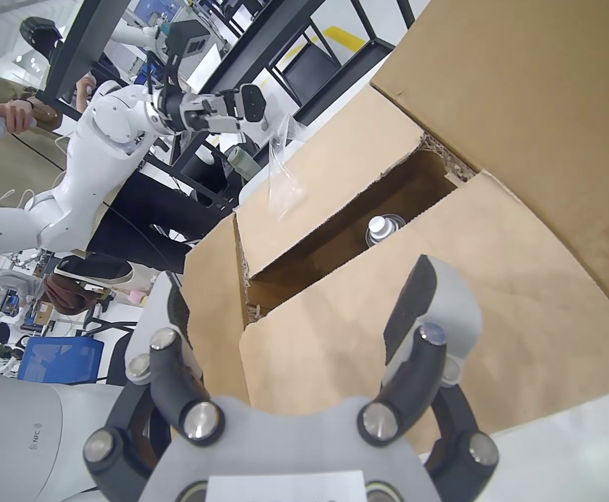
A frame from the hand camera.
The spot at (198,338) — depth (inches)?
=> 10.7 inches
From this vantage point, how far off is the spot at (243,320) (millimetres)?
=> 247 millimetres
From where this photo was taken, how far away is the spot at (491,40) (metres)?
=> 0.152 metres
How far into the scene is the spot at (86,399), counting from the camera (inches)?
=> 15.8 inches
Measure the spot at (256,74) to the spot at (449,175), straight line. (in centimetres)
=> 60.9 centimetres
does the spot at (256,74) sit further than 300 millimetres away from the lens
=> Yes
